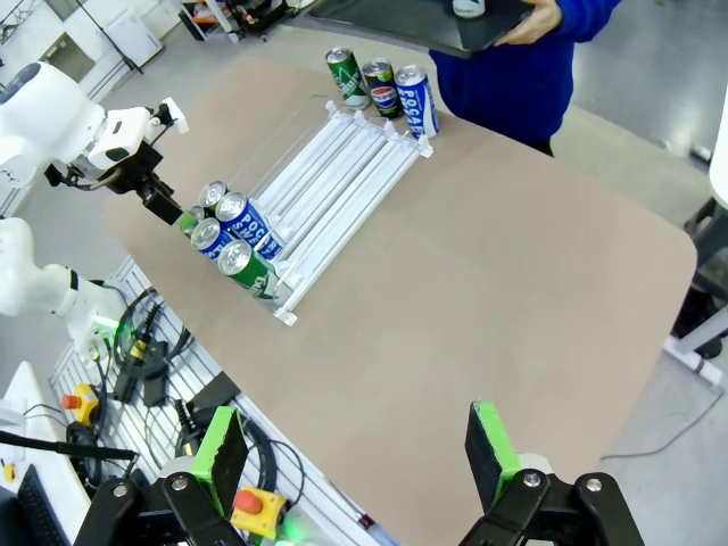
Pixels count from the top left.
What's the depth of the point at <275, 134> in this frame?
32.3 inches
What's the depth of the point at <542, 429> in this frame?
18.4 inches
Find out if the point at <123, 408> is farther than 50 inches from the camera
no
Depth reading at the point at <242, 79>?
37.8 inches
